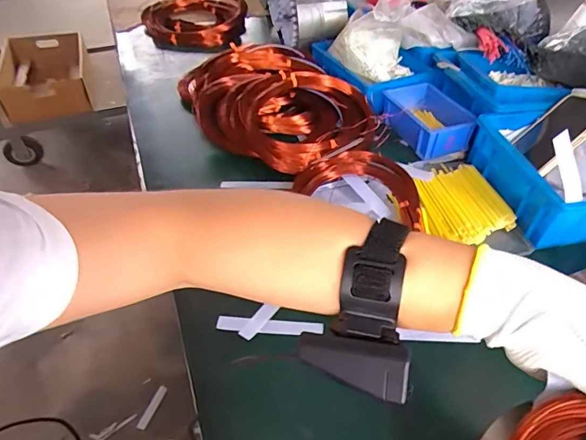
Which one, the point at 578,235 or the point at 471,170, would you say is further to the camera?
the point at 471,170

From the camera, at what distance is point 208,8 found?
1.024m

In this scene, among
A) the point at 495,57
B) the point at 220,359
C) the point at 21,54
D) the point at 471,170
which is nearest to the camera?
the point at 220,359

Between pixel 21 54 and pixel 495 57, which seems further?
pixel 21 54

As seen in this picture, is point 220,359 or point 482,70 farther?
point 482,70

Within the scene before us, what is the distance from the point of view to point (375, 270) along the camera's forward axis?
23.4cm

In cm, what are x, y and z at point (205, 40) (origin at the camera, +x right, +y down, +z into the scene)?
(-19.5, -40.6, 93.6)

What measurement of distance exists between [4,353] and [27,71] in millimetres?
1431

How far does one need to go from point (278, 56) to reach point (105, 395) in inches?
40.69

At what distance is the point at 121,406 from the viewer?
3.821 ft

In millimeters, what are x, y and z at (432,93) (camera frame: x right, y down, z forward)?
(245, -221, 697)

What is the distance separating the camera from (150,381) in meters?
1.199

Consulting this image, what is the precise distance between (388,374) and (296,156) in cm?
42.9

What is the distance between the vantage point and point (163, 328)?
4.560ft

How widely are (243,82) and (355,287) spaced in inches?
21.27

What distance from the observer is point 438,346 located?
1.377 ft

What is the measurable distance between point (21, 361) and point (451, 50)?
4.619 ft

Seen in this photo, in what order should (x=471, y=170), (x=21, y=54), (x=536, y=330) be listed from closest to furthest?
(x=536, y=330) < (x=471, y=170) < (x=21, y=54)

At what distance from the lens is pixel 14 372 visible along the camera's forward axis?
1263 mm

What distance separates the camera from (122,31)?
3.346 feet

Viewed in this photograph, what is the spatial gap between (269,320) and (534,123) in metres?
0.478

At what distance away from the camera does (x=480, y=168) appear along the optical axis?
1.955 ft

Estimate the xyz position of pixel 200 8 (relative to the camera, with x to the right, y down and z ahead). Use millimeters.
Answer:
(-226, -526, 1026)
